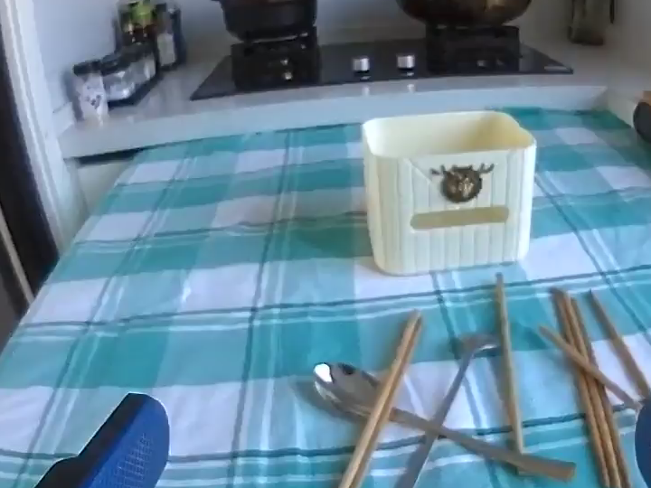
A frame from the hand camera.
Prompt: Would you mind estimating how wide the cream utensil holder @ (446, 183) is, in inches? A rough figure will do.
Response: 6in

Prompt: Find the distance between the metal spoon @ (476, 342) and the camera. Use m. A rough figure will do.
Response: 0.45m

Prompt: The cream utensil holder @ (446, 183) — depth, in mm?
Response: 510mm

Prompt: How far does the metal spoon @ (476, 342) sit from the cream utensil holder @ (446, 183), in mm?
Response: 151mm

